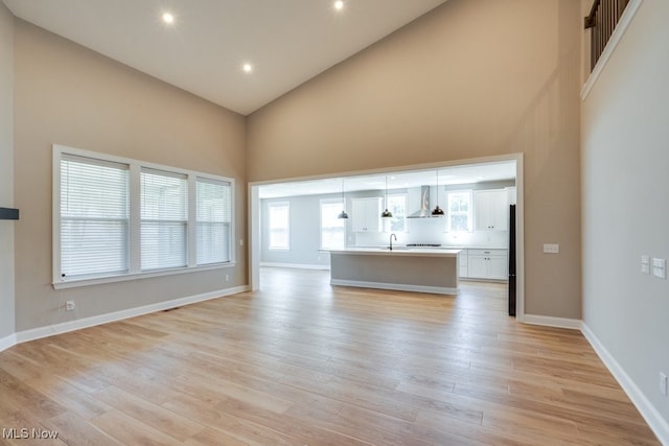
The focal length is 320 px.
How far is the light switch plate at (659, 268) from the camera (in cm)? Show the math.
Endpoints: (659, 258), (659, 277)
True size ~ 12.6 cm
Apparent size = 277 - 258 = 19 px
Distance = focal length * true size / apparent size = 320 * 12.6 / 19 = 212.2 cm
